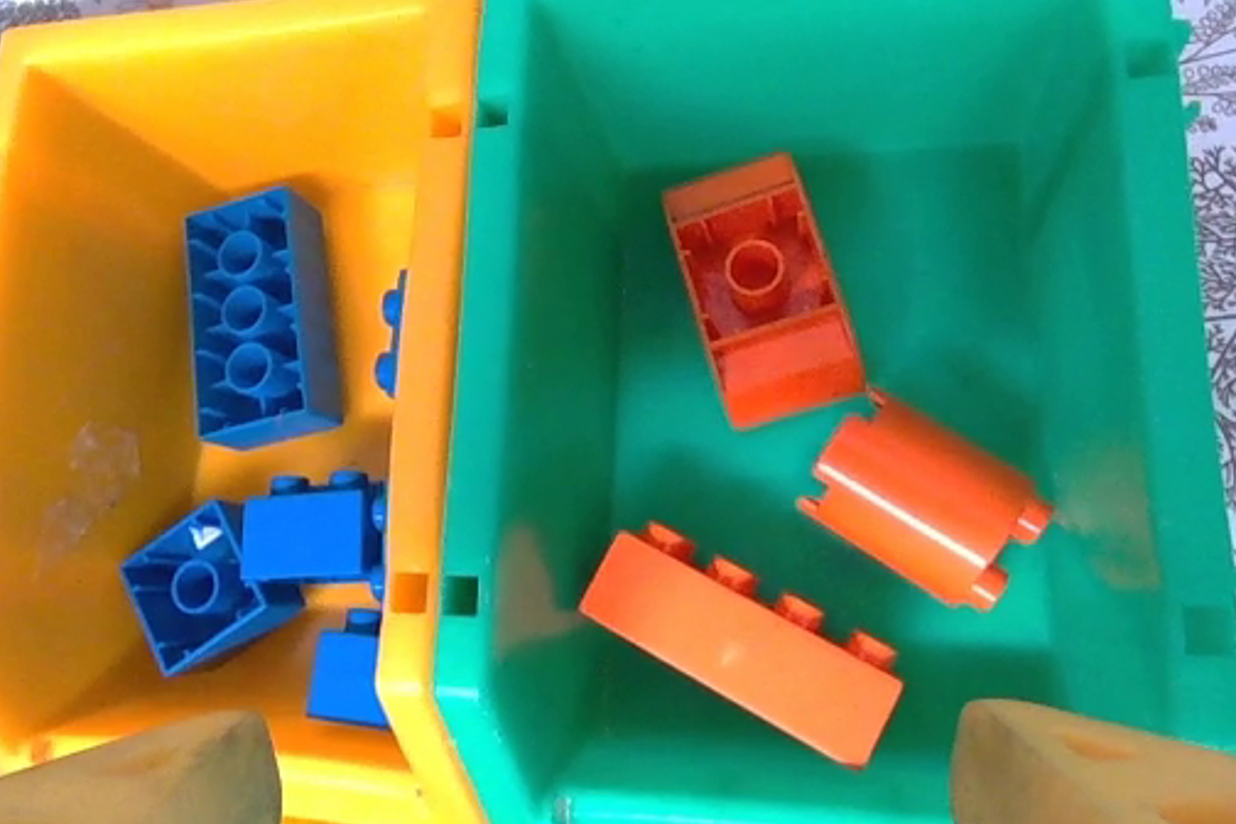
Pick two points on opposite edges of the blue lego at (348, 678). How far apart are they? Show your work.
Real span ≈ 2.3 cm
Edges: (348, 616), (348, 722)
Span in pixels = 722 − 616 = 106 px
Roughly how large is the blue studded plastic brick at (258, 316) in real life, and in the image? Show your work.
Real span ≈ 6.6 cm
Edges: (246, 201), (272, 440)
Span in pixels = √((272 − 246)² + (440 − 201)²) = 240 px
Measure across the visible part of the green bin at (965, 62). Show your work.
Real span ≈ 11.9 cm
Edges: (451, 457), (1207, 381)
Span in pixels = √((1207 − 451)² + (457 − 381)²) = 760 px
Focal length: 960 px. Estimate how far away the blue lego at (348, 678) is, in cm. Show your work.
Distance = focal length × real span ÷ span in pixels = 960 × 2.3 ÷ 106 = 20.8 cm
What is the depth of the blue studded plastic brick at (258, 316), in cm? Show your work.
Distance = focal length × real span ÷ span in pixels = 960 × 6.6 ÷ 240 = 26.4 cm
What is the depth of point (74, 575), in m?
0.225
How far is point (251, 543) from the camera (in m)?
0.223
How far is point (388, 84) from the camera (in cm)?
21.5
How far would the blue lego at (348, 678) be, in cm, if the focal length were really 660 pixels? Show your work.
Distance = focal length × real span ÷ span in pixels = 660 × 2.3 ÷ 106 = 14.3 cm
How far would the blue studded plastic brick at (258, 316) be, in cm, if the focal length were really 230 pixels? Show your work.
Distance = focal length × real span ÷ span in pixels = 230 × 6.6 ÷ 240 = 6.3 cm
